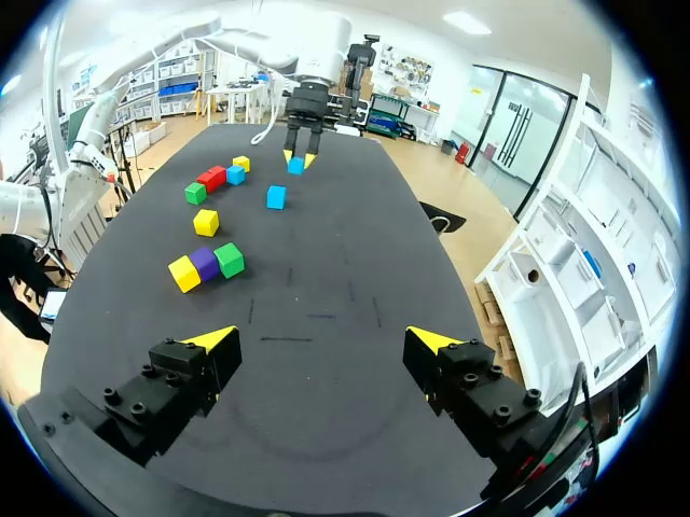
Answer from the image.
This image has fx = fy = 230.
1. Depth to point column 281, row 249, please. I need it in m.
0.339 m.
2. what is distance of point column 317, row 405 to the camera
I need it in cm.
19.5 cm.
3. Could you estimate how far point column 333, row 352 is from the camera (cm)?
24.2 cm.
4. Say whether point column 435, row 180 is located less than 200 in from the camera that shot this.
Yes.
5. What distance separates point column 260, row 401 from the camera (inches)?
7.3 in.
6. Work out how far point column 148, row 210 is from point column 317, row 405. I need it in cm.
44.5 cm.
